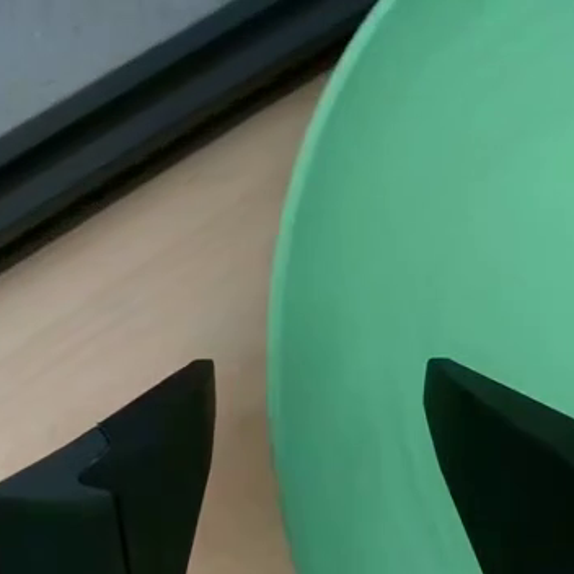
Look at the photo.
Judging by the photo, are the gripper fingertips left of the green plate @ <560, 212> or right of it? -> left
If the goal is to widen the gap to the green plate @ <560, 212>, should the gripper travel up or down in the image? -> down
